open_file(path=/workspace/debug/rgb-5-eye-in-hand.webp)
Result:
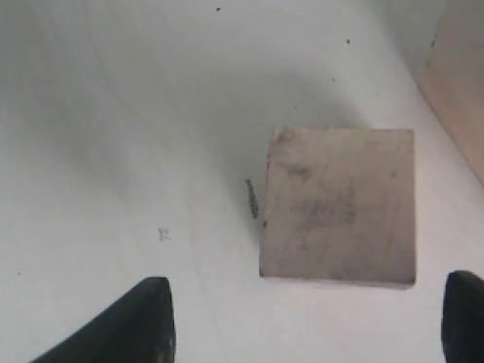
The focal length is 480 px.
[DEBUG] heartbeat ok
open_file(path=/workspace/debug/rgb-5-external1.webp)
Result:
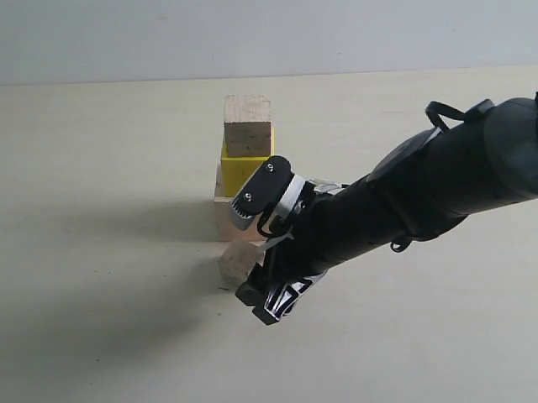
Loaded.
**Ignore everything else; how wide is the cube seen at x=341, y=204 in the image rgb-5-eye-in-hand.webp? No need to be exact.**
0.04m

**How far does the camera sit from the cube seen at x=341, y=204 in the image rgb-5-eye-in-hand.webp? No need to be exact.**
0.12m

